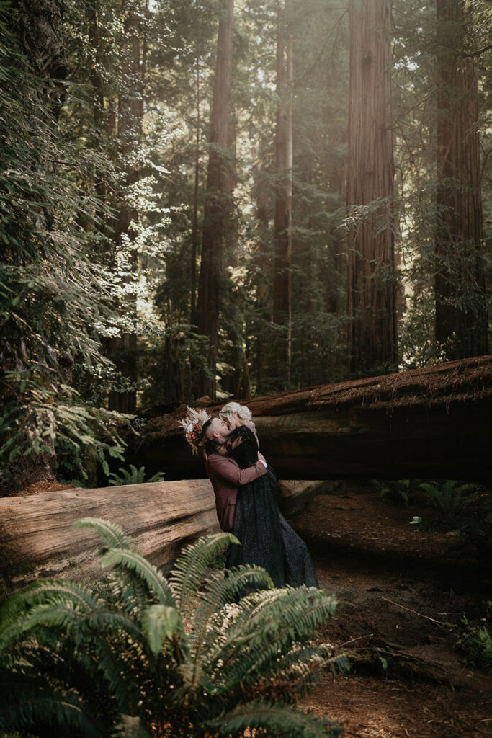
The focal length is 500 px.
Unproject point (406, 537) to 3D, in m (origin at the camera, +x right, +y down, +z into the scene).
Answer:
(2.58, 2.70, 7.98)

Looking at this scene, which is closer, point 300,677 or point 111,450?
point 300,677

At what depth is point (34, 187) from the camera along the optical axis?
4.07 metres

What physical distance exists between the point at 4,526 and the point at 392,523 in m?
7.01

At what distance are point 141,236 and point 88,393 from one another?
12.3 ft

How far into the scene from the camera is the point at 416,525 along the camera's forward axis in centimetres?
855

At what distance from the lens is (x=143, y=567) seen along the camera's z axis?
9.04ft

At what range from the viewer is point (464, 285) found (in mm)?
8805

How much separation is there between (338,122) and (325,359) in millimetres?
14229

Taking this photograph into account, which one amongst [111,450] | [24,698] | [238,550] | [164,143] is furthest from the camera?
[164,143]

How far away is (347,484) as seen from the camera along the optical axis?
1177cm

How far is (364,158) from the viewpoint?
9.94 meters

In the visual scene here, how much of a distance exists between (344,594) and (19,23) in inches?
287

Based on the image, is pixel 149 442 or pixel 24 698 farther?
pixel 149 442

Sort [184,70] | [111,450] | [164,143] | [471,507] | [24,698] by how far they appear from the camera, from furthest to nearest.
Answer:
[184,70] → [164,143] → [471,507] → [111,450] → [24,698]

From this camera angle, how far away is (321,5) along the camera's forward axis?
13.9 meters

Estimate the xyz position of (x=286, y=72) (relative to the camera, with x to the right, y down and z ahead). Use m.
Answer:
(1.56, -11.47, 19.22)

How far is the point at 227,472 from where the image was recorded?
5.13 meters

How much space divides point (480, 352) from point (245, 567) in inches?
300

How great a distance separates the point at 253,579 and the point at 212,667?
1.89 ft

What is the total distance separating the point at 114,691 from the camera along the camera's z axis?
258 cm

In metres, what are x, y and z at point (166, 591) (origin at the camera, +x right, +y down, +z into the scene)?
(-0.46, 1.29, 2.89)

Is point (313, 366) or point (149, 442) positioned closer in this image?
point (149, 442)
